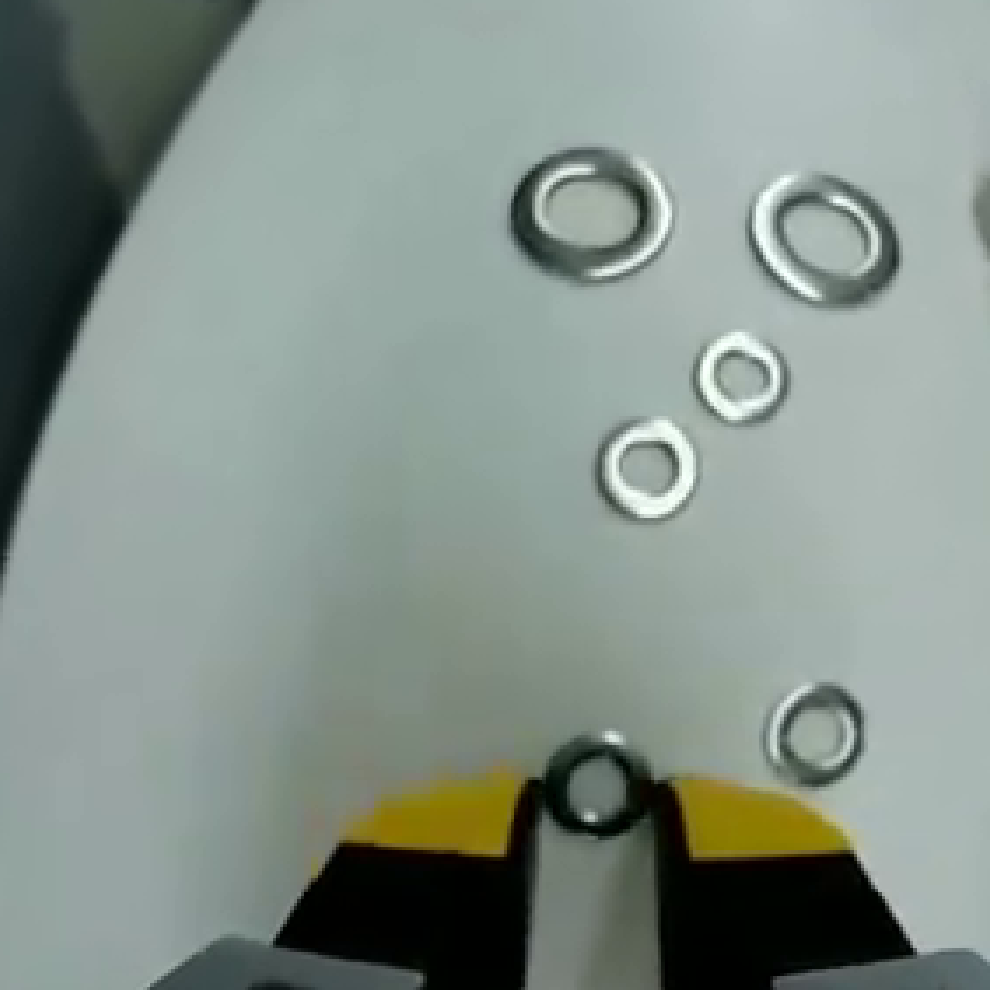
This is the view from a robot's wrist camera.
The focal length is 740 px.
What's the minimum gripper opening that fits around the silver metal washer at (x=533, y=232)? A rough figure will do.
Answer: 36 mm
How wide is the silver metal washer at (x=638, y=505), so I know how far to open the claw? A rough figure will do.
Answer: 19 mm
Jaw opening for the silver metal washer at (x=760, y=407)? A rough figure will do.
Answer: 19 mm
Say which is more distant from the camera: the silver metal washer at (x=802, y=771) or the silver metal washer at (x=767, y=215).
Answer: the silver metal washer at (x=767, y=215)
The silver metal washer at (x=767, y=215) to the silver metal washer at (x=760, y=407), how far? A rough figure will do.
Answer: 48 mm
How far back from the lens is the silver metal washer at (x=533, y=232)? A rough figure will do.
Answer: 157 mm
